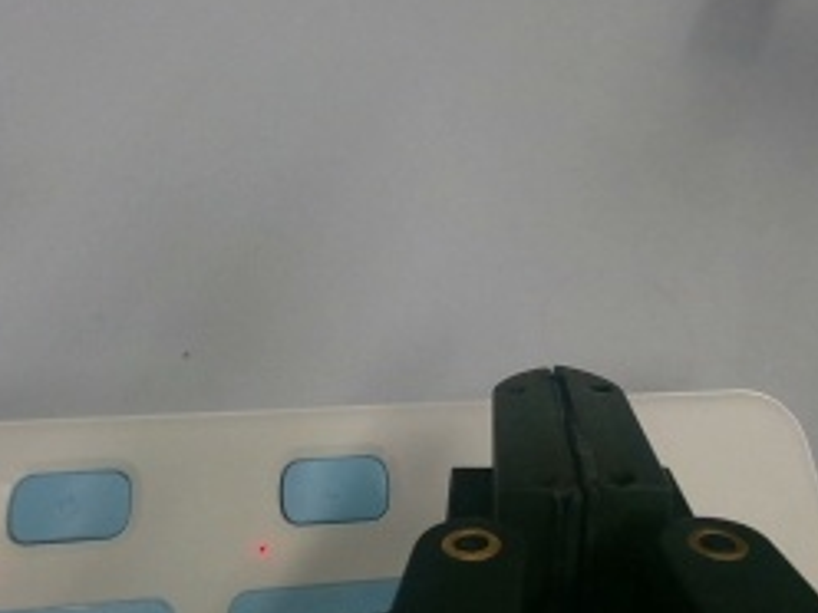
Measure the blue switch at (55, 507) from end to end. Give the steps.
Physical span: about 1.8 cm
Endpoints: (11, 507), (130, 507)
Span in the image = 130 - 11 = 119 px
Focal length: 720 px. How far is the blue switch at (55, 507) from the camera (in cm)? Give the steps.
Depth = focal length * physical span / span in the image = 720 * 1.8 / 119 = 10.9 cm
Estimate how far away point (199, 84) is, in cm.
19.1
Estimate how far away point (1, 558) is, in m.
0.112
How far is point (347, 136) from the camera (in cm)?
19.1
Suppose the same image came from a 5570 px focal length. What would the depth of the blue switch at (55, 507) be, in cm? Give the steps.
Depth = focal length * physical span / span in the image = 5570 * 1.8 / 119 = 84.3 cm
